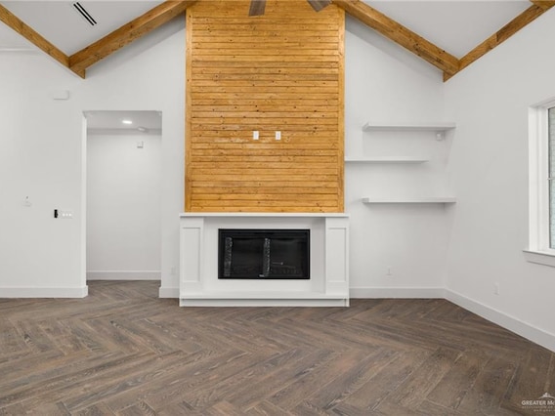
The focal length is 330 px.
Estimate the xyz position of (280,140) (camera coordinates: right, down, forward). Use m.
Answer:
(0.04, -0.93, 4.57)

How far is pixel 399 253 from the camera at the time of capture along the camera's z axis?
4.78m

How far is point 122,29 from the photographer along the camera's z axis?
13.9 feet

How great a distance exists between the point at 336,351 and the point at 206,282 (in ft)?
6.90

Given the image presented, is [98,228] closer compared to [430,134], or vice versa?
[430,134]

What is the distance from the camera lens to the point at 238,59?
455 centimetres

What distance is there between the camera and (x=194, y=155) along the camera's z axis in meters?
4.52

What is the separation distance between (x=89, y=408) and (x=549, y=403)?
116 inches

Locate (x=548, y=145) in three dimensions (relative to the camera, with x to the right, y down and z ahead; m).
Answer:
(2.65, -0.61, 3.37)

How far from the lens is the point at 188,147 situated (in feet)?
14.8

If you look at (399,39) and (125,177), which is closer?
(399,39)

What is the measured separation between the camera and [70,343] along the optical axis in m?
3.01

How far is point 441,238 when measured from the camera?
478 cm

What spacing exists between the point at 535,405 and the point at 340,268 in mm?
2344

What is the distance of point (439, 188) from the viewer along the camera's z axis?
4.77 meters

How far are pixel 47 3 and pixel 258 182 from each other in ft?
9.88

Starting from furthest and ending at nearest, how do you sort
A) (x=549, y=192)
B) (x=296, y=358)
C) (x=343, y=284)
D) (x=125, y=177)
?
(x=125, y=177) → (x=343, y=284) → (x=549, y=192) → (x=296, y=358)

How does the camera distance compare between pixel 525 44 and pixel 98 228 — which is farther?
pixel 98 228

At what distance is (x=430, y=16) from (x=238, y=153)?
2860mm

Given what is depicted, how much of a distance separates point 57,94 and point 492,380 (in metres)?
5.82

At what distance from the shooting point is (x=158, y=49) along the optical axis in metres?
4.63

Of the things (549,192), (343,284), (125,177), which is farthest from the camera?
(125,177)

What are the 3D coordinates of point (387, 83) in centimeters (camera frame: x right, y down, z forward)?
(154, -176, 476)
